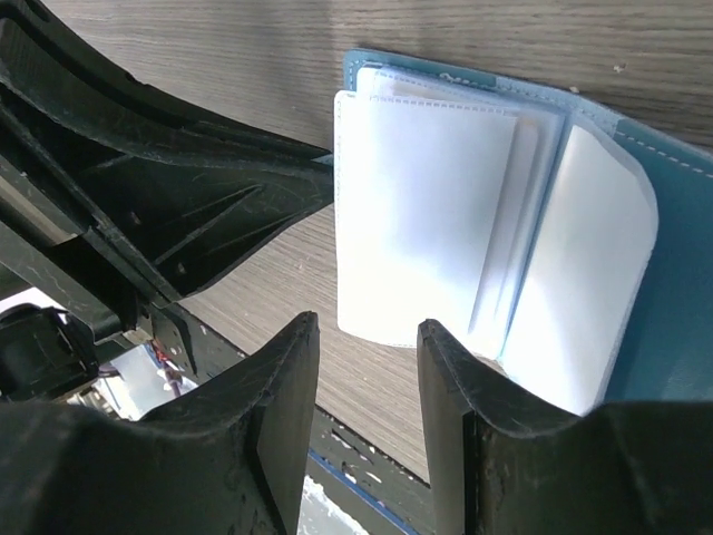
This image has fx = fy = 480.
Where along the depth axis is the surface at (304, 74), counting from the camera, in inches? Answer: Approximately 8 in.
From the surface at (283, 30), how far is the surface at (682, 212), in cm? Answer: Approximately 16 cm.
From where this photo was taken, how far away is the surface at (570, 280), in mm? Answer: Approximately 134 mm.
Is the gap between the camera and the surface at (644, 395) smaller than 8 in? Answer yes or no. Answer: Yes.
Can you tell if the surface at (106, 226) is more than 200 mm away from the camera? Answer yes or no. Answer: No.
